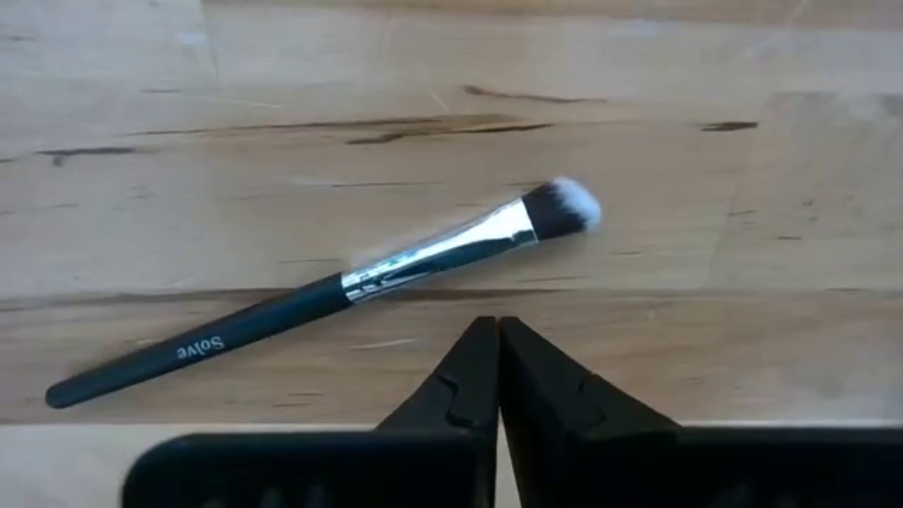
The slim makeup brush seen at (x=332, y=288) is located 4 cm from the end effector's fingertips.
